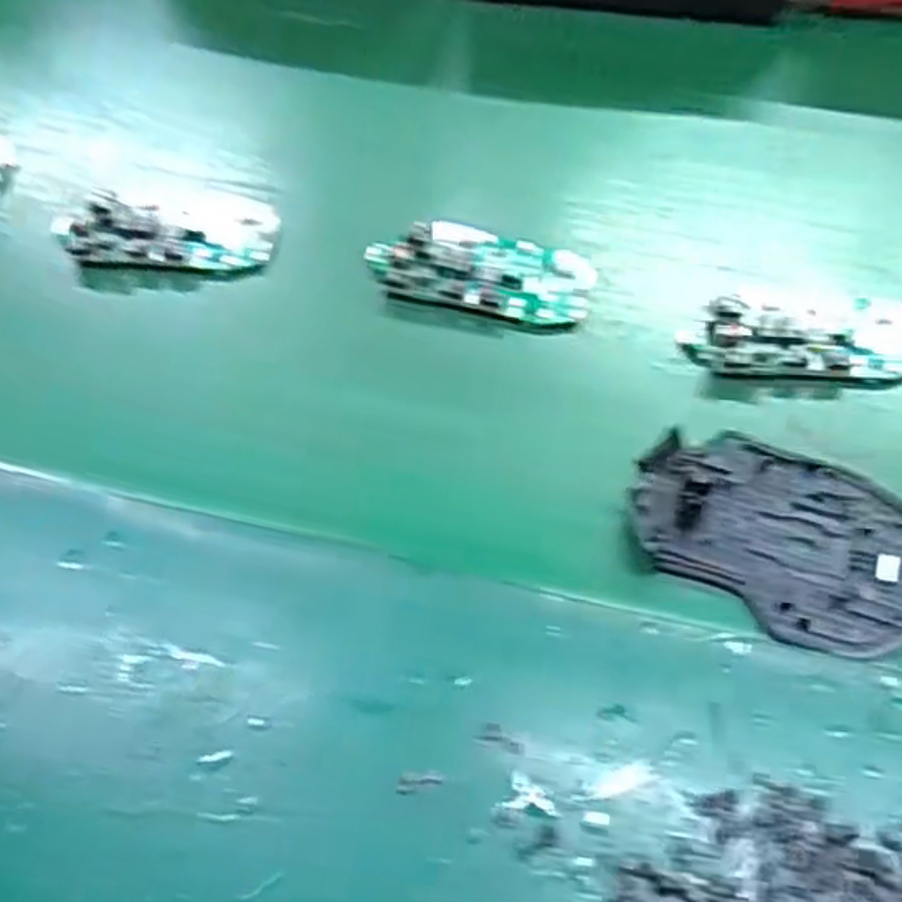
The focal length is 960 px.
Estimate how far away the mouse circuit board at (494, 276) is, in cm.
42.4
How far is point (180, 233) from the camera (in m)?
0.433
